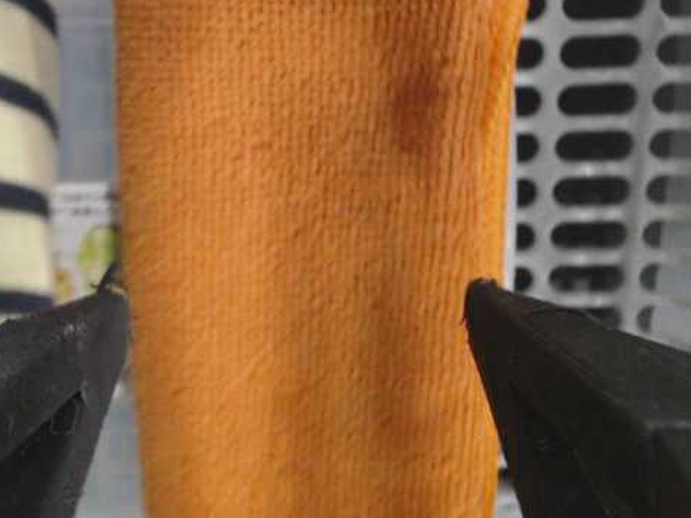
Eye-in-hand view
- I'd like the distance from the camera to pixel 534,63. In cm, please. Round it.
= 27
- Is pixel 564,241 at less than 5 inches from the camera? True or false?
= false
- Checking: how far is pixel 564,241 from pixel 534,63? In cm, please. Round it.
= 5
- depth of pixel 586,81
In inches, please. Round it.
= 11
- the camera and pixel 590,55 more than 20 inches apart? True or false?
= false
